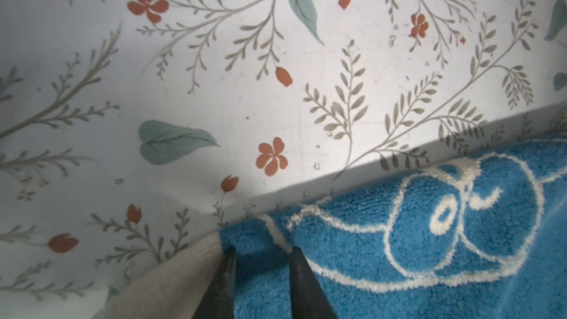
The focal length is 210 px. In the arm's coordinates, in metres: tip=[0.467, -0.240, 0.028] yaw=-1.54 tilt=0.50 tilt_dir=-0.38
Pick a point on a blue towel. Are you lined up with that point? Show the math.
Blue towel: at (439, 246)
Going straight down, the gripper lands at: (260, 260)
Error right in the picture: about 0.098 m
Error up in the picture: about -0.004 m
Picture right, in the arm's axes = (cos(yaw), sin(yaw)) = (cos(-1.54), sin(-1.54)) = (0.031, -1.000)
Picture up, in the arm's axes = (-sin(yaw), cos(yaw)) = (1.000, 0.031)
Move = error right * picture right + error up * picture up = 0.098 * (0.031, -1.000) + (-0.004) * (1.000, 0.031) = (-0.001, -0.098) m
Target = tip + move = (0.467, -0.240) + (-0.001, -0.098) = (0.466, -0.338) m
Distance to move = sqrt((-0.001)^2 + (-0.098)^2) = 0.098 m
Lined up (within 0.02 m)? 0.098 >= 0.02, so no
